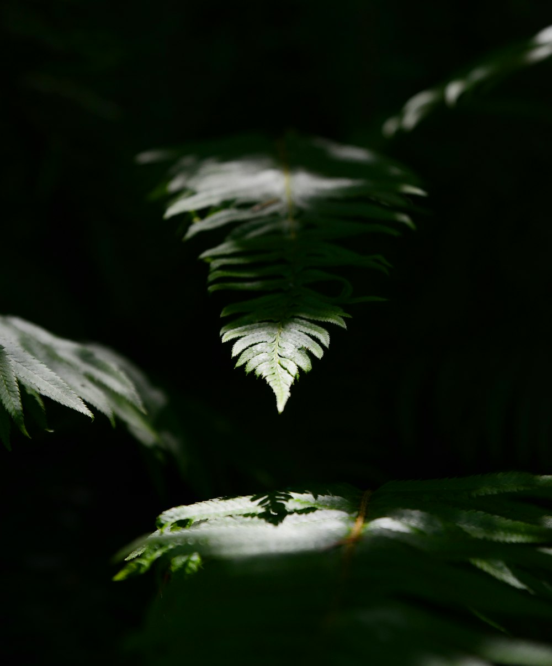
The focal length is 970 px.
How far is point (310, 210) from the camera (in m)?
0.504
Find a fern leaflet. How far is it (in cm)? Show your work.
Location: (288, 239)
Endpoints: (278, 409), (306, 139)
Size in pixels = √((306 - 278)² + (409 - 139)²) = 271 px
Physical size ≈ 14.0 cm
Distance from the camera = focal length · physical size / size in pixels = 970 · 14.0 / 271 = 50.1 cm
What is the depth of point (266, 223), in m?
0.496
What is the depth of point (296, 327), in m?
0.407
